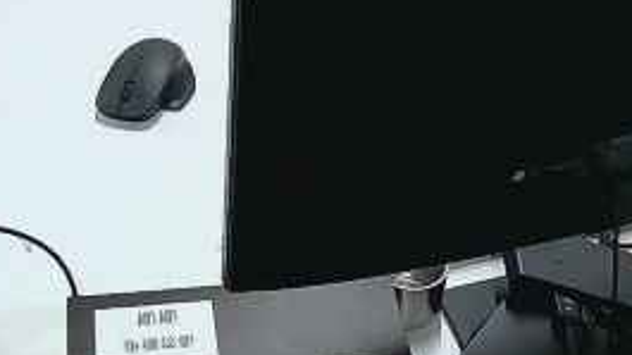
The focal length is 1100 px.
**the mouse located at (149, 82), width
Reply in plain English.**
The mouse located at (149, 82) has a width of 3.6 inches.

